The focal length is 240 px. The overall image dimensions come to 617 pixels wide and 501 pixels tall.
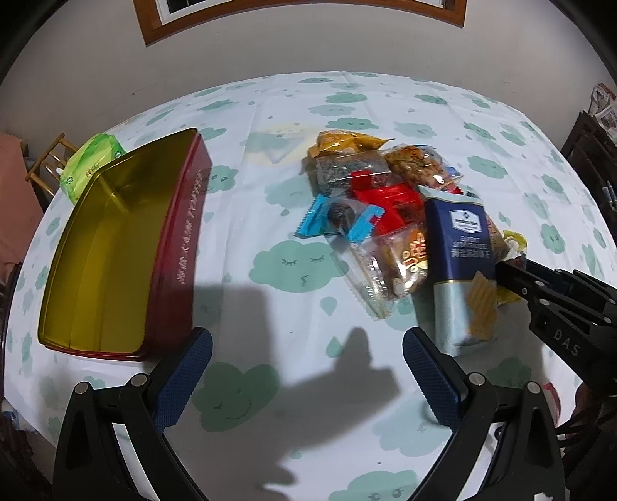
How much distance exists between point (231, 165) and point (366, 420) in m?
0.271

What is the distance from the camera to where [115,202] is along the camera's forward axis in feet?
0.779

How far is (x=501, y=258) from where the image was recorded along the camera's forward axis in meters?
0.145

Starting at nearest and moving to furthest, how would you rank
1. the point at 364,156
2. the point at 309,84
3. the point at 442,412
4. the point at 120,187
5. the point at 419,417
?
the point at 442,412 < the point at 419,417 < the point at 364,156 < the point at 120,187 < the point at 309,84

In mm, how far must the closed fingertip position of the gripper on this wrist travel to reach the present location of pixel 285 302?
37

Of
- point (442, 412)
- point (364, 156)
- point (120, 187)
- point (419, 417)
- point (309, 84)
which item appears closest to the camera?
point (442, 412)

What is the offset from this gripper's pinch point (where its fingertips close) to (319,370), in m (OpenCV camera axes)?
(0.008, 0.034, 0.010)

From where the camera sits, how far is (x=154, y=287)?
0.394 ft

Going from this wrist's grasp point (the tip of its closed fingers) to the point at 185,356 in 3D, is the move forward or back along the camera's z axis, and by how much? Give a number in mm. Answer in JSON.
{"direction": "back", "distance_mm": 51}

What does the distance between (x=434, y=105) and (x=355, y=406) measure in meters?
0.463

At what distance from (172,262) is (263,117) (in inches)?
10.36

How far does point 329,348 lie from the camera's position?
0.482ft

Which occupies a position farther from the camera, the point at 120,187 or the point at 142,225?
the point at 120,187

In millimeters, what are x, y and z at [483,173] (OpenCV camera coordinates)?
(222, -112, 224)

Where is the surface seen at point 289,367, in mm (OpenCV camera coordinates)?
(-12, 68, 142)

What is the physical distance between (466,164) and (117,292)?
41.8 cm

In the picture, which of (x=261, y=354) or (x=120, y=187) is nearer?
(x=261, y=354)

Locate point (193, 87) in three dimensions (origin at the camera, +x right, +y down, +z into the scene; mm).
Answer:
(-568, -867, 843)

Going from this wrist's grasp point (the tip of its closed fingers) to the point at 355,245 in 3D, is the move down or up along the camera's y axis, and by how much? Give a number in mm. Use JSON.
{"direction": "up", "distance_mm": 46}

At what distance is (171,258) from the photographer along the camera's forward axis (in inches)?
5.66

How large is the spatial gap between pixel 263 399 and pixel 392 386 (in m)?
0.083

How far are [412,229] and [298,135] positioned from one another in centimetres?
19.2

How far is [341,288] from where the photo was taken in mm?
167

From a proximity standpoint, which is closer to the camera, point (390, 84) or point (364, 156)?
point (364, 156)

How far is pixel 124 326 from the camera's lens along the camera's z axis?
15.9 centimetres

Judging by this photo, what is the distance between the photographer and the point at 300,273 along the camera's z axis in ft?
0.572

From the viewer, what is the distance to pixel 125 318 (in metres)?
0.163
